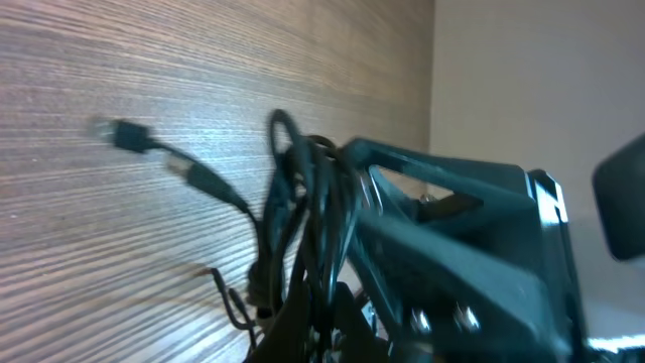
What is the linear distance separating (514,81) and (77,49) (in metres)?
0.841

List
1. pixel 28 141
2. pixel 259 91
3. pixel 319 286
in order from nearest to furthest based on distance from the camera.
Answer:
1. pixel 319 286
2. pixel 28 141
3. pixel 259 91

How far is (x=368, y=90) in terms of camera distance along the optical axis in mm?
541

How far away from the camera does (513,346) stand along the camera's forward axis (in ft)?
0.356

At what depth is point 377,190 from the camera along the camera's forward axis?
0.138 metres

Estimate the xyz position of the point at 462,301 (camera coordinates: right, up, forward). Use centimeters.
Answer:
(4.8, -4.1, 11.2)

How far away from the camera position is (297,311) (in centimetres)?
7.3

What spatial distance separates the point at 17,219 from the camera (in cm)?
17.9

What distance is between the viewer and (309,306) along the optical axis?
0.077 meters

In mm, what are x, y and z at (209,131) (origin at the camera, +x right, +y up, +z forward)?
(-99, 44, 282)

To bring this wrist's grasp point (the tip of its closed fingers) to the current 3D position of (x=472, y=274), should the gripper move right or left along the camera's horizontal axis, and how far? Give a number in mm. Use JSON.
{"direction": "right", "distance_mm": 48}

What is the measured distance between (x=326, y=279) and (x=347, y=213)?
0.84 inches

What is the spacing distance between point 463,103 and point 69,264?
85.1cm

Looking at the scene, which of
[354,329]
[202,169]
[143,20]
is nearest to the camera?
[354,329]

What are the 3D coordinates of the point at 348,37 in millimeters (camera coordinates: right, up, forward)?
(36, 209, 471)

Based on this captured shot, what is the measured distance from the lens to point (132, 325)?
0.780ft

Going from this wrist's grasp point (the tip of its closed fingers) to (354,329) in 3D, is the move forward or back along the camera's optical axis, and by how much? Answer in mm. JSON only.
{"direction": "back", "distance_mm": 30}

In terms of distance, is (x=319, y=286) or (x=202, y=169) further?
(x=202, y=169)

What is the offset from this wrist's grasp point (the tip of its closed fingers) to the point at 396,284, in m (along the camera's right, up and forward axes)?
(0.030, -0.007, 0.034)

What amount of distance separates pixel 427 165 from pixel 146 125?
0.204 m

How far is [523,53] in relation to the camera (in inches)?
29.36

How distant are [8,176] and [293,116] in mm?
257

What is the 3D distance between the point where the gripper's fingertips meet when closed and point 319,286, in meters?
0.012

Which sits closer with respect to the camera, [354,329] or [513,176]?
[354,329]

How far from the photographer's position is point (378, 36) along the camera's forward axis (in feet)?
1.830

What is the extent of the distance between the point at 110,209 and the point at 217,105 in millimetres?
120
